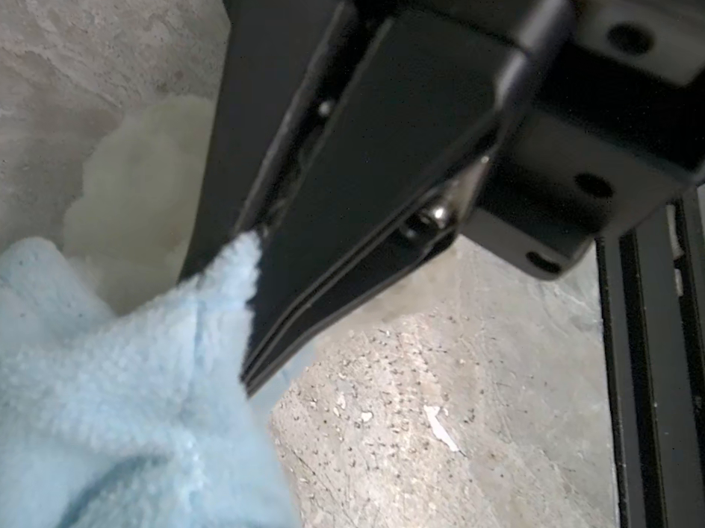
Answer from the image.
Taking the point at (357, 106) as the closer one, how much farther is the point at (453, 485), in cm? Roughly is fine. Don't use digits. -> Sixteen centimetres.
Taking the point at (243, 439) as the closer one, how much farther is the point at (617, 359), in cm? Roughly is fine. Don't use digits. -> Twenty-two centimetres.
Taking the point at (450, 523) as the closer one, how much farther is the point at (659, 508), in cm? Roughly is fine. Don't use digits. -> Four centimetres.
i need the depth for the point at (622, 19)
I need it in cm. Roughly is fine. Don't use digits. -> Nine centimetres.
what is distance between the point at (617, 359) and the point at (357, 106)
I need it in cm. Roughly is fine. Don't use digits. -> Twenty-six centimetres.
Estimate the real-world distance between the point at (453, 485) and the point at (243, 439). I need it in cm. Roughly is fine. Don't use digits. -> Nineteen centimetres.
